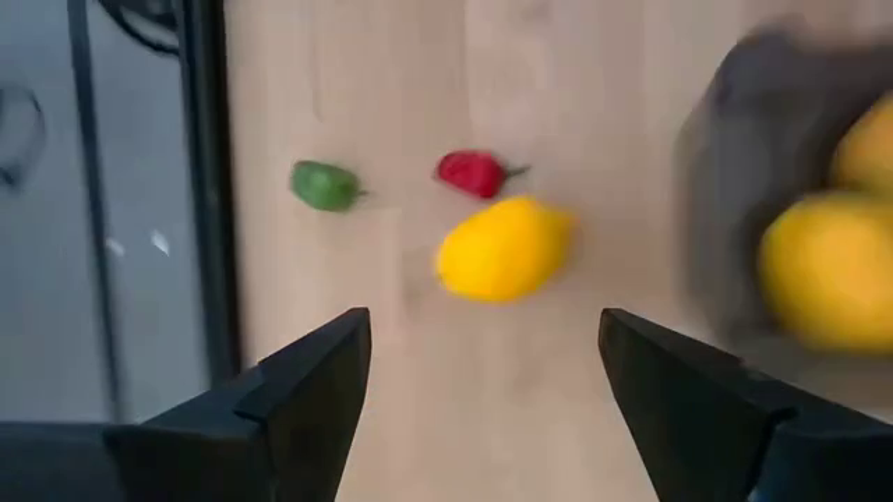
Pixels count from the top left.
If a tool sweeps the green pepper at (x=324, y=183) leftward in the camera image, does the green pepper at (x=324, y=183) get closer to the yellow lemon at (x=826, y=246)?
Options: no | yes
no
Suppose the green pepper at (x=324, y=183) is rotated so it points at the yellow lemon. Does it then point left or right in the camera's view?
Options: right | left
right
